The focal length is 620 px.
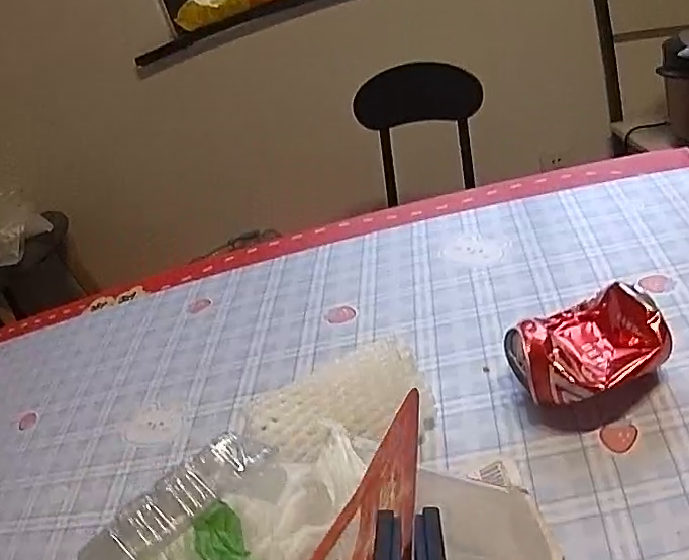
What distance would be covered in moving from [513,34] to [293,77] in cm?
51.3

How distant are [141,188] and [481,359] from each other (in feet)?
3.907

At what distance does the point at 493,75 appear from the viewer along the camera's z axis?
4.554 ft

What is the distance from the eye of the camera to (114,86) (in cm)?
132.0

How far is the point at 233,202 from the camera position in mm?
1484

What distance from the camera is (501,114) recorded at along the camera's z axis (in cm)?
143.7

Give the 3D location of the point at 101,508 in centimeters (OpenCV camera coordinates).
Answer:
(-19.6, 17.3, 44.1)

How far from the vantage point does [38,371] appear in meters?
0.661

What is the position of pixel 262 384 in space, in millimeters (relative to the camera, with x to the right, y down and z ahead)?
(-68, 85, 505)

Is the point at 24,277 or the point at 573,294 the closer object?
the point at 573,294

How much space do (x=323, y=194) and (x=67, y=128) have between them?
2.120 ft

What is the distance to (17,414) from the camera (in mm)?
600

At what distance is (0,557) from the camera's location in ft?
1.405

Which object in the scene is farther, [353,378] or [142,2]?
[142,2]

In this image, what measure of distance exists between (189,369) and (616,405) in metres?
0.371

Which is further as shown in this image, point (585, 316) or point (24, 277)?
point (24, 277)

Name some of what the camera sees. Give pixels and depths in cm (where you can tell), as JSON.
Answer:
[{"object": "black chair", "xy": [418, 95], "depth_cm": 107.8}, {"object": "crushed red can", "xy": [592, 347], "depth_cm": 37.2}, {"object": "white foam net", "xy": [339, 392]}, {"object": "plastic bottle", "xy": [178, 508]}]

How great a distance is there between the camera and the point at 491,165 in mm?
1498
